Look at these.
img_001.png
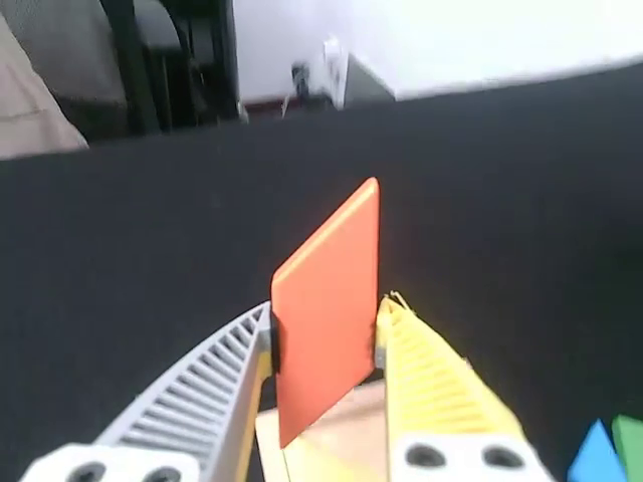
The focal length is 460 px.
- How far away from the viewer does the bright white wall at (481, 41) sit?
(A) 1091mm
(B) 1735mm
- A
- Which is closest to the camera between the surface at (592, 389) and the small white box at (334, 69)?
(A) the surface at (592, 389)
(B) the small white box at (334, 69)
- A
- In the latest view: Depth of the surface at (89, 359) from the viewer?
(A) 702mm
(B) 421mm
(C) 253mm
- C
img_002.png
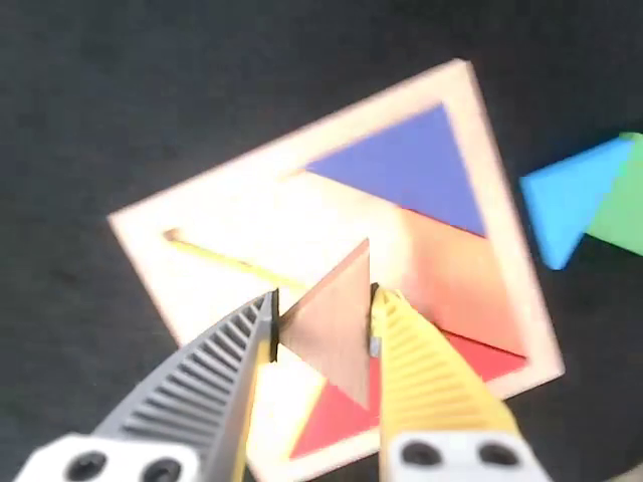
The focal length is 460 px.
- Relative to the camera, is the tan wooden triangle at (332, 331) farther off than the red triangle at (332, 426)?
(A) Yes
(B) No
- B
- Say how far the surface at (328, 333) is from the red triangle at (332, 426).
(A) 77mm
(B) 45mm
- A
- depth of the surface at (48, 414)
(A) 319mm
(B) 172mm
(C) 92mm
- B
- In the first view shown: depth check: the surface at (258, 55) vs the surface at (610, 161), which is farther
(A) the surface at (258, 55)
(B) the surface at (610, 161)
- A
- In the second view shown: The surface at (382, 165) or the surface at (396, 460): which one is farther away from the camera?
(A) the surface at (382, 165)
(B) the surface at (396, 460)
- A
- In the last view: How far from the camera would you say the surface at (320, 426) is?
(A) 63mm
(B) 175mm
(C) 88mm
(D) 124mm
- B
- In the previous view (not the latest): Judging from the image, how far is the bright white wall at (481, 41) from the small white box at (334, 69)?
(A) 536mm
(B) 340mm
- A
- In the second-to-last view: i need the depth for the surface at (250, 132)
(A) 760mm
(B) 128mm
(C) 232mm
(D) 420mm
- D
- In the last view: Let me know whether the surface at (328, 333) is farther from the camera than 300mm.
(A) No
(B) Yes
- A
